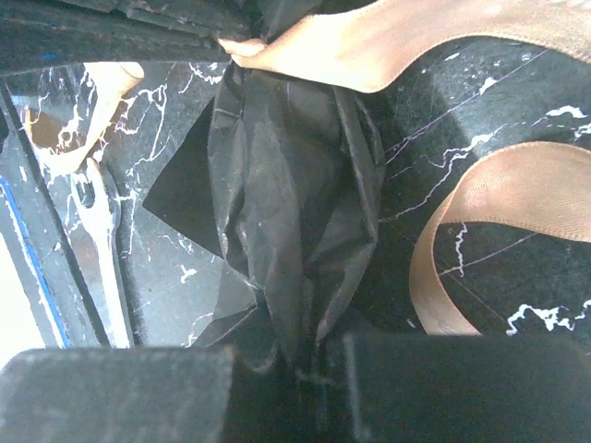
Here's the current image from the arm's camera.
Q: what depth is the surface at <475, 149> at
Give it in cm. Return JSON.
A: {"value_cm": 10.8}
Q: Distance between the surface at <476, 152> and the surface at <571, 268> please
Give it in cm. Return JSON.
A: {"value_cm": 3.8}
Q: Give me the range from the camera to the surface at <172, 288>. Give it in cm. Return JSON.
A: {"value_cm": 22.6}
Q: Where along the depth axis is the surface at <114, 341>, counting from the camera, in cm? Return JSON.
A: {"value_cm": 29.3}
